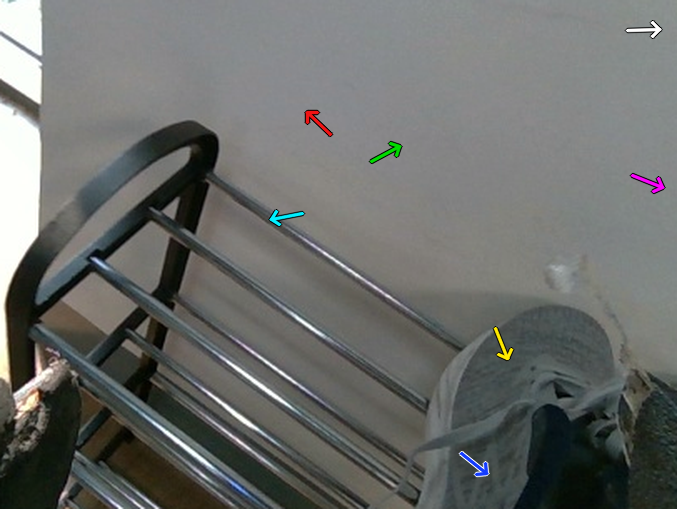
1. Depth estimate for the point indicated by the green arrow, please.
Approximately 45.0 cm.
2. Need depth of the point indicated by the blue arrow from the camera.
Depth: 32.8 cm.
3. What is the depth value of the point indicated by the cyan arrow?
Estimated at 48.6 cm.
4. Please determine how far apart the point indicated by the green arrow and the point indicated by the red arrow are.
About 6.8 cm apart.
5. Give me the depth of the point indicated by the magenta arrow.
39.1 cm or so.
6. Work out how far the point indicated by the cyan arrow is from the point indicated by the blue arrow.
I get 23.8 cm.
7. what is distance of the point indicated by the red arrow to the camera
Maybe 46.2 cm.
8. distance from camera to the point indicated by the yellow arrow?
I'd estimate 41.2 cm.
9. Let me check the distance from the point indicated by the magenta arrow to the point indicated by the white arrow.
9.1 cm
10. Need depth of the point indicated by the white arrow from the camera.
Somewhere near 34.4 cm.
